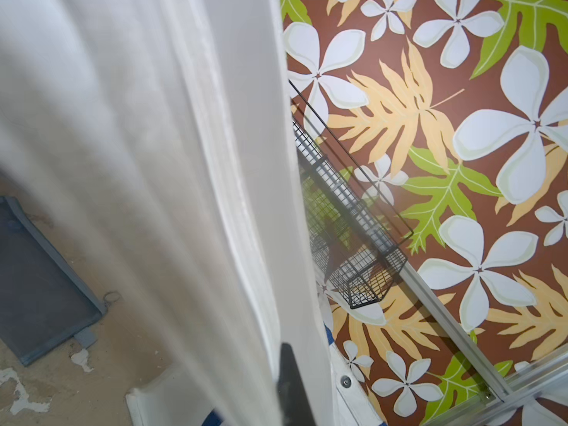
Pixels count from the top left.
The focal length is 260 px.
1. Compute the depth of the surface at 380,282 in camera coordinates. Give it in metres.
0.582 m
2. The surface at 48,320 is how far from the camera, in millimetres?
317 mm
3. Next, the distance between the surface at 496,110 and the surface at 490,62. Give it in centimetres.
8.3 cm
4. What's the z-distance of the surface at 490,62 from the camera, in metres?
0.500 m
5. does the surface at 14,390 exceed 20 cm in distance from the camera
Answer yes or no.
Yes
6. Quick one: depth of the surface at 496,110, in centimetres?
50.9 cm
